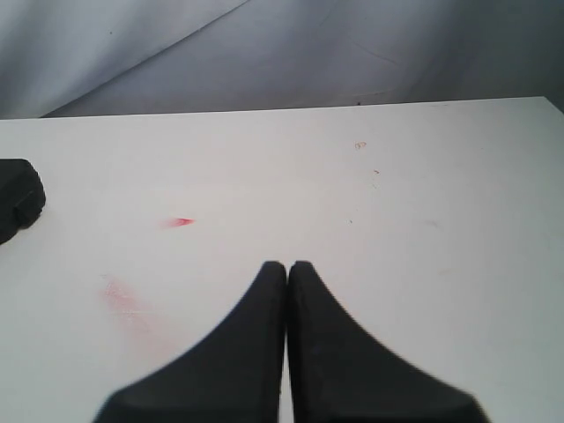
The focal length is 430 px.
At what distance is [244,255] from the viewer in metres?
0.411

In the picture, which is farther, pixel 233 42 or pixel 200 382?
pixel 233 42

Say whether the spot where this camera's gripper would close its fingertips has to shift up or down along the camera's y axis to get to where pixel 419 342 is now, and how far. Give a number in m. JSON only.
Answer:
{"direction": "down", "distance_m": 0.075}

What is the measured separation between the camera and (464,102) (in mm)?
656

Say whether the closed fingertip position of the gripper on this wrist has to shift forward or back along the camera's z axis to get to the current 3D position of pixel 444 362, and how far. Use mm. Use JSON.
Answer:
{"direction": "forward", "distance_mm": 186}

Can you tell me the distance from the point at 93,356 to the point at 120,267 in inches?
3.79

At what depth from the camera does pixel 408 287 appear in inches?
14.33

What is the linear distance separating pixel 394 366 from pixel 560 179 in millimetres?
504

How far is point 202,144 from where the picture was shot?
603mm

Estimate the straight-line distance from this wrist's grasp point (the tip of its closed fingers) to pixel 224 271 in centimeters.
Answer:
28.1

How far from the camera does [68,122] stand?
702 mm

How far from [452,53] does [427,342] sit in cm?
74.4

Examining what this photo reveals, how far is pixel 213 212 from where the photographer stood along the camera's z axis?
1.541 feet

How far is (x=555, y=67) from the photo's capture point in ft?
2.954

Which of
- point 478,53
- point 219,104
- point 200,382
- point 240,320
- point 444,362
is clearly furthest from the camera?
point 219,104

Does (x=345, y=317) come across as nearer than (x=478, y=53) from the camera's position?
Yes

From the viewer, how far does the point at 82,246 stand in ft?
1.437

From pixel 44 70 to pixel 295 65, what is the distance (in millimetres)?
558

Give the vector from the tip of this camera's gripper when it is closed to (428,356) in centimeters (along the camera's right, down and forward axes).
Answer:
(10.3, 8.2, 19.1)

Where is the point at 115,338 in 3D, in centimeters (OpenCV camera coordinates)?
(-12.9, 11.3, 34.1)

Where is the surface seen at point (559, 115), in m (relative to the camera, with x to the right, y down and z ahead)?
(0.380, -0.106, 0.599)

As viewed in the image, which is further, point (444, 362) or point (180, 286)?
point (180, 286)

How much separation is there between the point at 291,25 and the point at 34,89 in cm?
60.3

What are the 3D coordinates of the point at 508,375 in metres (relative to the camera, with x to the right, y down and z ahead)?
(0.153, 0.123, 0.295)

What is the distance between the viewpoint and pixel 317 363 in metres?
0.066

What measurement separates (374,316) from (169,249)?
8.02 inches

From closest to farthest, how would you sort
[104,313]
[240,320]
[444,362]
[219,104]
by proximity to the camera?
[240,320], [444,362], [104,313], [219,104]
